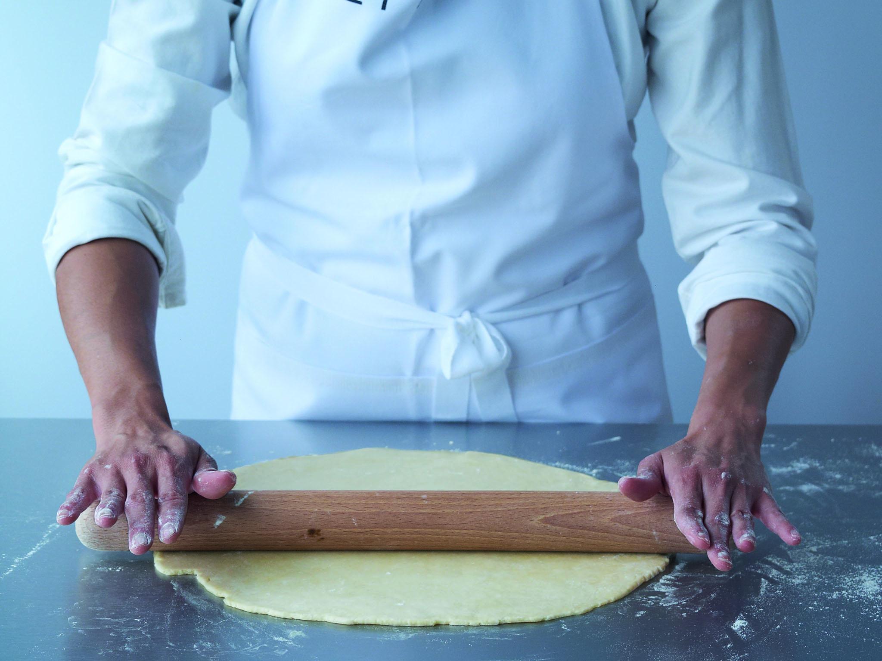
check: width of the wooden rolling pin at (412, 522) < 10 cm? yes
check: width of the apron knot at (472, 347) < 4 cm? no
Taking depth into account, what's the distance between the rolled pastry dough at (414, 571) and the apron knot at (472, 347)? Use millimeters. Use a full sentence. A straight line from the rolled pastry dough at (414, 571) to the apron knot at (472, 347) would be 333 mm long.
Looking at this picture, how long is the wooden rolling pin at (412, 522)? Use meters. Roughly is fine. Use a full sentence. Along its longest axis, the wooden rolling pin at (412, 522) measures 0.43 m.
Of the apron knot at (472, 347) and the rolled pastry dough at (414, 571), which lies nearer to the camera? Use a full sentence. Looking at the apron knot at (472, 347) and the rolled pastry dough at (414, 571), the camera sits closer to the rolled pastry dough.
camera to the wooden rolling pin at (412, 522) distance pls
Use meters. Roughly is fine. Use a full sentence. Measured from the camera, the wooden rolling pin at (412, 522) is 0.99 m away.
